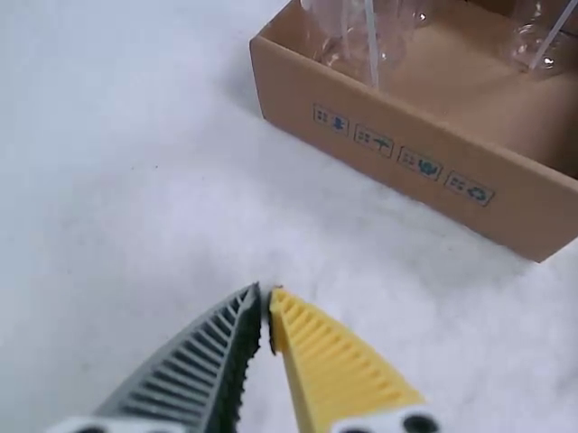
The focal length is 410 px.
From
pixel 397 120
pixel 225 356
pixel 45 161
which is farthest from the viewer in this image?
pixel 45 161

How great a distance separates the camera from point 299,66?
16.3cm

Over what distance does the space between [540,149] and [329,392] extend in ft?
0.572

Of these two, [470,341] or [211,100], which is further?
[211,100]

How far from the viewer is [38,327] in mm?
169

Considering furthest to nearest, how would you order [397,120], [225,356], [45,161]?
[45,161] → [397,120] → [225,356]

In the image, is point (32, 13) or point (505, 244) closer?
point (505, 244)

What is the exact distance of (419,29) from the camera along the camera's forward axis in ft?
0.797

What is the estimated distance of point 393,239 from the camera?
182mm

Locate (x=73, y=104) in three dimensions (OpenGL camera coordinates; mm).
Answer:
(-120, 63, -228)

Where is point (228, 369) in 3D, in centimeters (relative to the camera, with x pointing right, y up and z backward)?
(-1.4, -3.5, -9.4)

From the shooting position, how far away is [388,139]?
16.5 cm

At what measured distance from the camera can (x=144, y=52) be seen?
0.245 meters

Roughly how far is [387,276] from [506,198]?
5.5 centimetres

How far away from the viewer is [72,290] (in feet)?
0.577

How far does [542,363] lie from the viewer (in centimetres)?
15.5

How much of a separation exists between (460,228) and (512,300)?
0.036m

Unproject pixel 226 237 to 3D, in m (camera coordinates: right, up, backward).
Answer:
(-0.029, -0.009, -0.185)

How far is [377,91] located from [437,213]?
65 mm

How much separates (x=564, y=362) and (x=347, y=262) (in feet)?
0.296

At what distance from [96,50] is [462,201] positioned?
8.86 inches

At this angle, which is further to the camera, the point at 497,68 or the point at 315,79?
the point at 497,68

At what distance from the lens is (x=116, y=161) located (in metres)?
0.208
